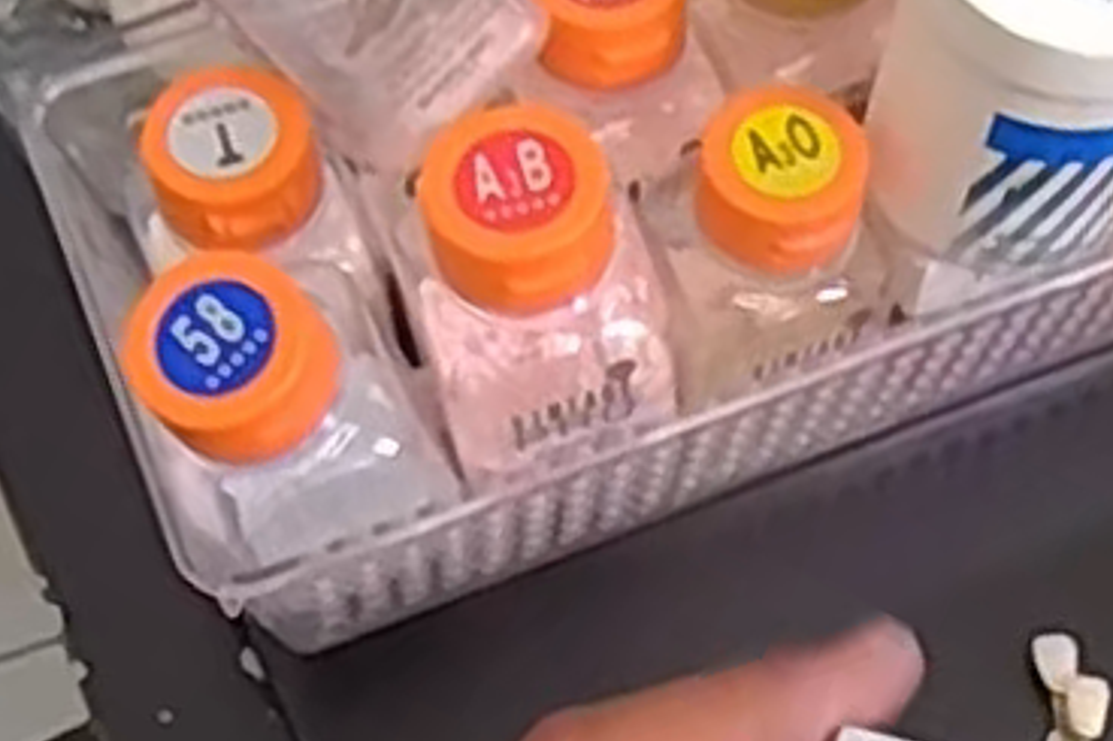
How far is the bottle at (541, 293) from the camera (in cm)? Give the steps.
Endpoints: (482, 109), (587, 442)
Actual span ≈ 5.9 cm
Span in the image = √((587 - 482)² + (442 - 109)²) = 349 px
Focal length ≈ 1870 px
Distance from the camera = focal length · actual span / span in the image = 1870 · 5.9 / 349 = 31.6 cm
